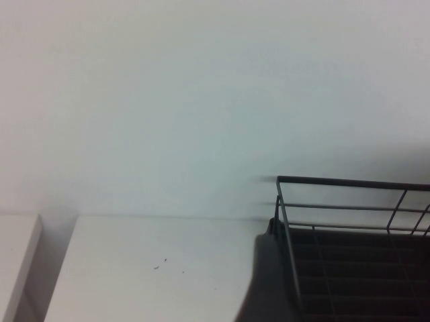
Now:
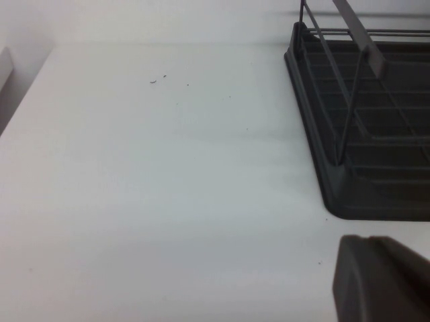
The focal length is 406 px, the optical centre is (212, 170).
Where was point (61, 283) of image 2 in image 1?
out of view
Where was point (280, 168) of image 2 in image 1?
out of view
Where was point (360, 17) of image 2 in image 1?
[324, 208]
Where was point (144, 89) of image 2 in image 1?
[149, 276]
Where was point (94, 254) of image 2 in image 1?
out of view
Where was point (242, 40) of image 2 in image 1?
[230, 216]
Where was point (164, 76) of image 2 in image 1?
[165, 260]
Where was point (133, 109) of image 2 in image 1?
[139, 303]
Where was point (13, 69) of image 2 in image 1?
[42, 226]
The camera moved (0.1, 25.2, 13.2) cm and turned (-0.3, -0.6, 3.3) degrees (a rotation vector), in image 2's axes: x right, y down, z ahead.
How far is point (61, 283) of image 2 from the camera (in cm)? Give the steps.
In image 1: out of view, so can't triangulate
Depth ≈ 27.5 cm
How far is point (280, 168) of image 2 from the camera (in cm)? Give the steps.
In image 1: out of view, so can't triangulate
Depth ≈ 36.7 cm
